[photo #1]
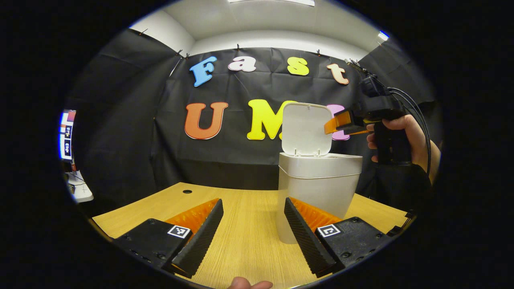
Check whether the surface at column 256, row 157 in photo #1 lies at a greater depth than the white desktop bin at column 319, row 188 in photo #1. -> Yes
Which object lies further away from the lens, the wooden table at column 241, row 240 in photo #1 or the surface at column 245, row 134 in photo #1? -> The surface at column 245, row 134 in photo #1
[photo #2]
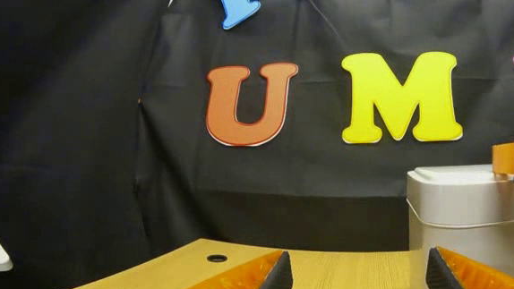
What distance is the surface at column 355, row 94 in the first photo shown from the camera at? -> ~73.0 cm
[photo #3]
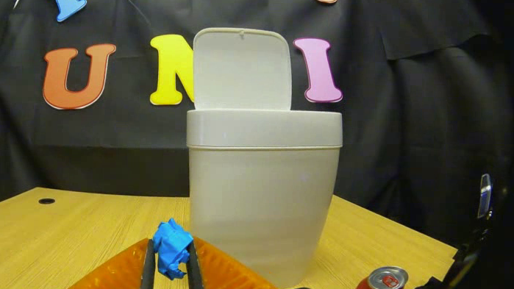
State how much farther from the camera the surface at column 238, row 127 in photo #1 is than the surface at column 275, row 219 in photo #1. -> ~41.2 cm
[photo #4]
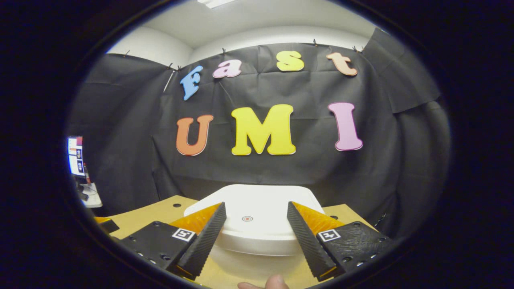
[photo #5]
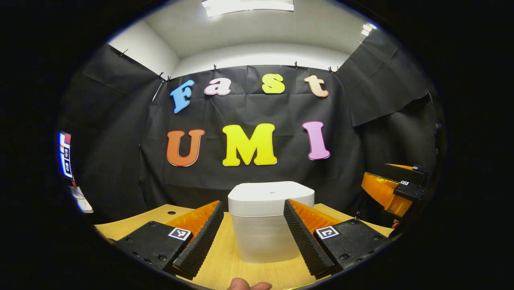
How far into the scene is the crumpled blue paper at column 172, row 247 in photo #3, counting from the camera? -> ~11.9 cm
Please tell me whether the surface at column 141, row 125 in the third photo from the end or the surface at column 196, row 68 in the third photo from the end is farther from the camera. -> The surface at column 141, row 125 in the third photo from the end
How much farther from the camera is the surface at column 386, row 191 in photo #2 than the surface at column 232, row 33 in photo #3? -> 30.5 cm
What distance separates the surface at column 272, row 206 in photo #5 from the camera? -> ~21.4 cm
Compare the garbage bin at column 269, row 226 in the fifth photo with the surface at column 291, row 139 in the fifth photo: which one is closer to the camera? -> The garbage bin at column 269, row 226 in the fifth photo
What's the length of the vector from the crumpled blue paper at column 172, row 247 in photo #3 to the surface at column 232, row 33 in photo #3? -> ~40.2 cm
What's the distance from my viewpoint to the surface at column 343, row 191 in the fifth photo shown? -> ~70.3 cm
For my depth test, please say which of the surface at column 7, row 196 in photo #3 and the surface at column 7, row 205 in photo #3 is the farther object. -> The surface at column 7, row 196 in photo #3
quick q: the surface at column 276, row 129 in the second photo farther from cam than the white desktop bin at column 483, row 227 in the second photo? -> Yes
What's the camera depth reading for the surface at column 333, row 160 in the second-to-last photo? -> ~56.3 cm
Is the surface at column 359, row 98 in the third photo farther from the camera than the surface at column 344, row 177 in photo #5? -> Yes
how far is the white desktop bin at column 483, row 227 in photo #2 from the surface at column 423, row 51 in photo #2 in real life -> ~70.7 cm
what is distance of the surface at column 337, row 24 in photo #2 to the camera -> ~80.5 cm
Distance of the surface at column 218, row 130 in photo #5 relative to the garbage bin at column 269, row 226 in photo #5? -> ~74.3 cm
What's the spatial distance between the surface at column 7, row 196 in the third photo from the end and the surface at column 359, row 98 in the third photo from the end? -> ~147.2 cm
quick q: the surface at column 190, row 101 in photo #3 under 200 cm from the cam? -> Yes
